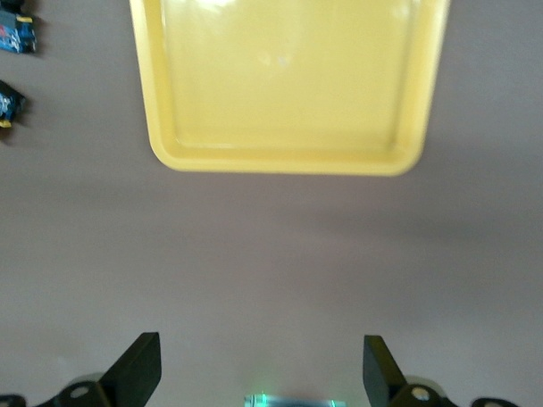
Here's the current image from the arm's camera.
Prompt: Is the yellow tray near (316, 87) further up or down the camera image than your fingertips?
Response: up

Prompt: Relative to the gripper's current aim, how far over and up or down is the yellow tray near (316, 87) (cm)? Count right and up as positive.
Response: 4.8, 18.5

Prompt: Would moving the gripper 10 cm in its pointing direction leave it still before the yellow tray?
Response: yep

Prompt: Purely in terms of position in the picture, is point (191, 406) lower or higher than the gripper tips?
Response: lower

